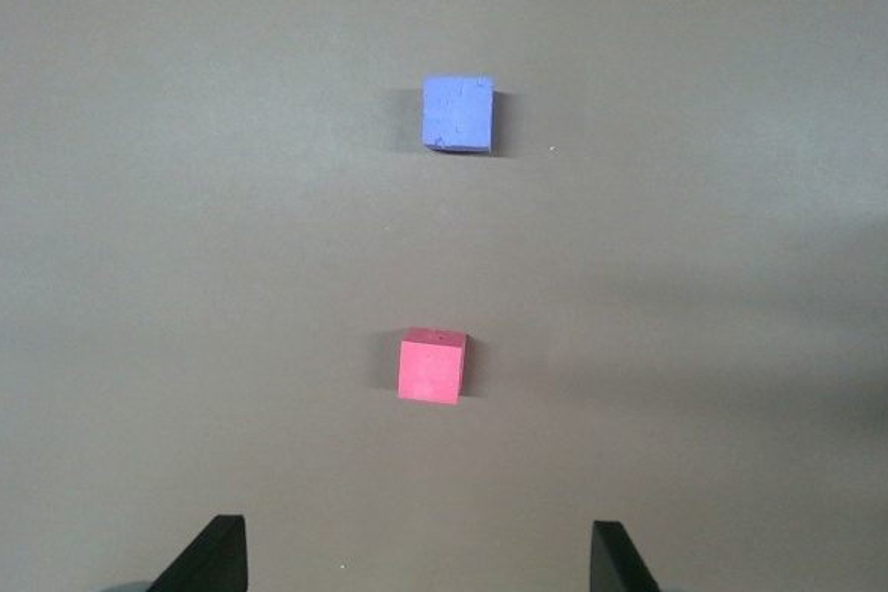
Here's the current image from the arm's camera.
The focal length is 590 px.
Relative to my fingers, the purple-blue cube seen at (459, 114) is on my right.
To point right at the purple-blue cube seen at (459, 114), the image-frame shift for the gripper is up.
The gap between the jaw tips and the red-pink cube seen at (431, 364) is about forty-one centimetres.
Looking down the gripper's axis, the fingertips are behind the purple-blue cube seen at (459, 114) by thirty-eight centimetres.
